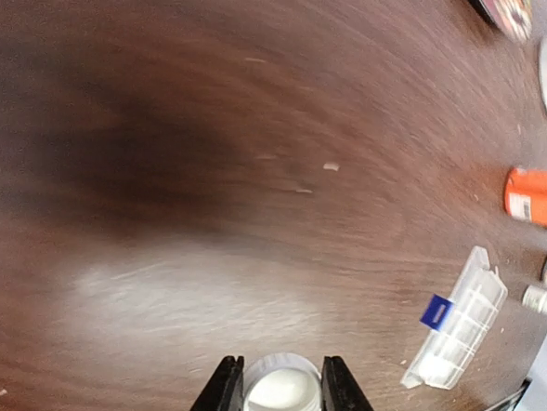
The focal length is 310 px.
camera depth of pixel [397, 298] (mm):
216
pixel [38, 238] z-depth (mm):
119
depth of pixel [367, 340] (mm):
212
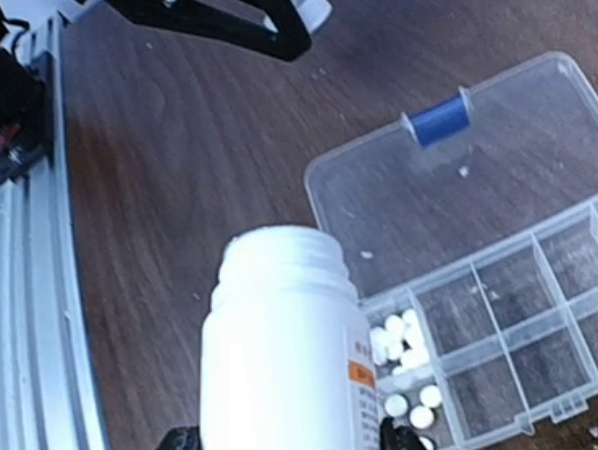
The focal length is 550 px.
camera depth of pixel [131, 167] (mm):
356
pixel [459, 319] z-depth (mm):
201
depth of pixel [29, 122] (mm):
445
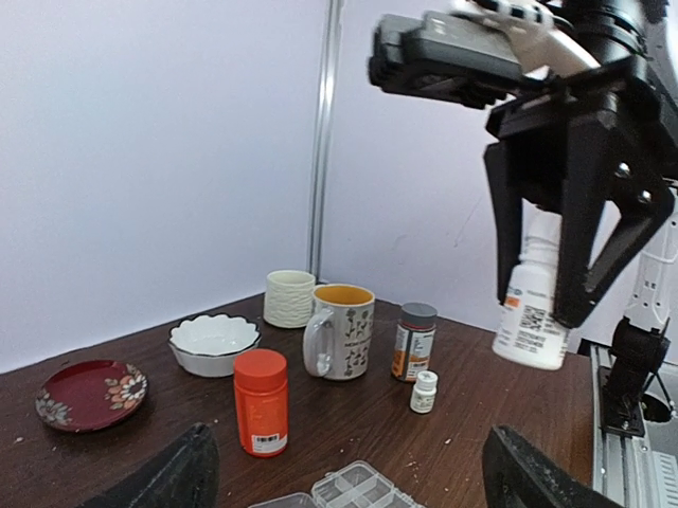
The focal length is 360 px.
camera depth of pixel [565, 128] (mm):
120
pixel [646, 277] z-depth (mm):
348
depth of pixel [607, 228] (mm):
533
